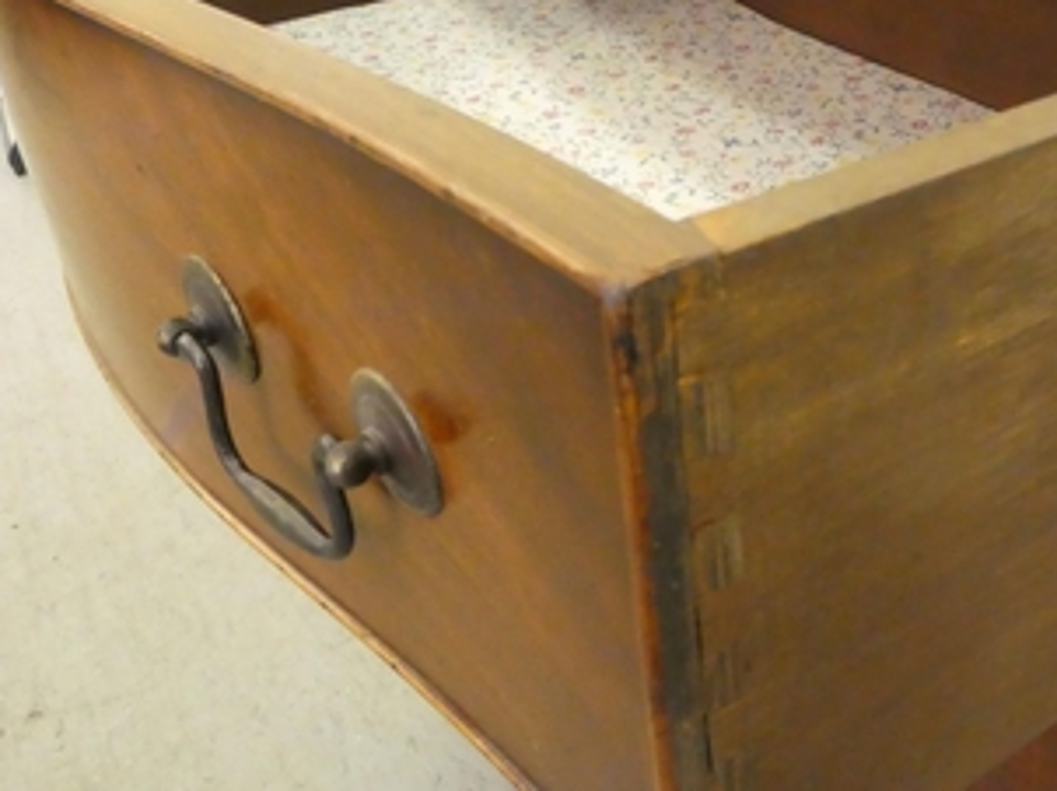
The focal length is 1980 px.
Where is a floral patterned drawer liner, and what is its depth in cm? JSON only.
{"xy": [642, 78], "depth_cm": 105.5}
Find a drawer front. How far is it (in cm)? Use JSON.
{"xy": [442, 348], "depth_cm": 67.2}
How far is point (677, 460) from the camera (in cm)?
61.0
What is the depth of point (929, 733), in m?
0.744
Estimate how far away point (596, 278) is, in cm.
57.8
